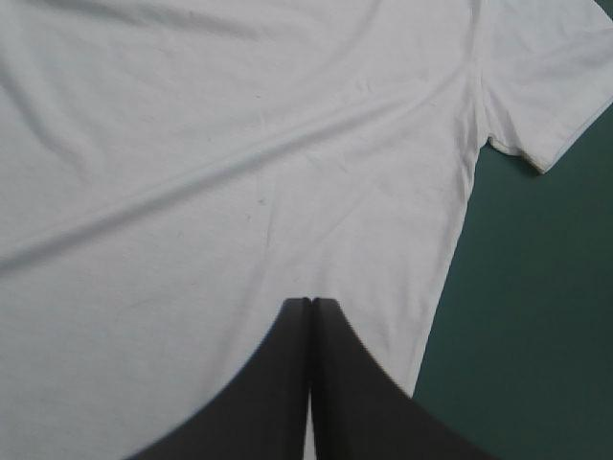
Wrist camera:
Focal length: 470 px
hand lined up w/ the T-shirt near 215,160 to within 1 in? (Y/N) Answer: N
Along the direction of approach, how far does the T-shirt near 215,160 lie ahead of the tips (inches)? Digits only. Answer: 9.4
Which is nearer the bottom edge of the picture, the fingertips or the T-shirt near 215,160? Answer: the fingertips
